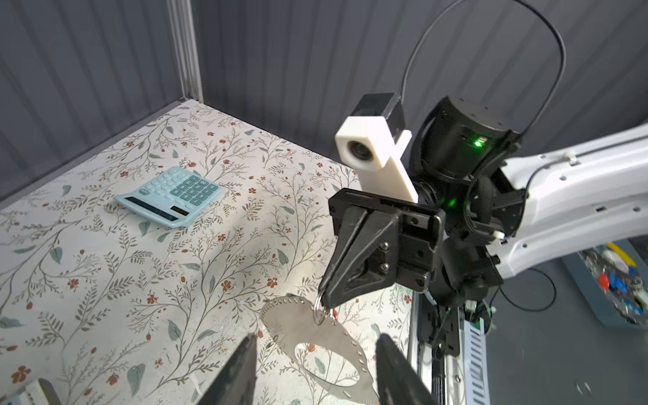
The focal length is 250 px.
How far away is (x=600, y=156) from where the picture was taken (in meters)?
0.283

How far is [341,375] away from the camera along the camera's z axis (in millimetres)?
362

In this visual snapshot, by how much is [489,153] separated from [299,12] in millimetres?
503

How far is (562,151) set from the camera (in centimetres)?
30.4

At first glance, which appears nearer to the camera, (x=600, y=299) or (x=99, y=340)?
(x=99, y=340)

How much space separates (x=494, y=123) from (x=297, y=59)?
50.2 cm

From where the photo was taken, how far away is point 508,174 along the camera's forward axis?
0.307m

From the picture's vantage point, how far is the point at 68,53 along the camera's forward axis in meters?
0.439

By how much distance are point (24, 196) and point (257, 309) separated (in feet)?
1.517

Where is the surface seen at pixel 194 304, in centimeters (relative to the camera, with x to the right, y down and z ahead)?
(-20.1, 14.8, 37.3)

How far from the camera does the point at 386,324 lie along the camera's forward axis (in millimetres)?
428

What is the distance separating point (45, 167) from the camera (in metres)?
0.464

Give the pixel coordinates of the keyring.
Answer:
(293, 327)

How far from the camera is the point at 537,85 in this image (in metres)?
0.499

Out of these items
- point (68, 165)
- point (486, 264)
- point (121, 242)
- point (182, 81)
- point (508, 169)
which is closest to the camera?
point (508, 169)

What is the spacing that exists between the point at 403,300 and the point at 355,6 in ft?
1.796

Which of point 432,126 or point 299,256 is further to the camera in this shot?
point 299,256

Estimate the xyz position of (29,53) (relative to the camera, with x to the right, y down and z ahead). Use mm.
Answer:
(-481, -228, 390)
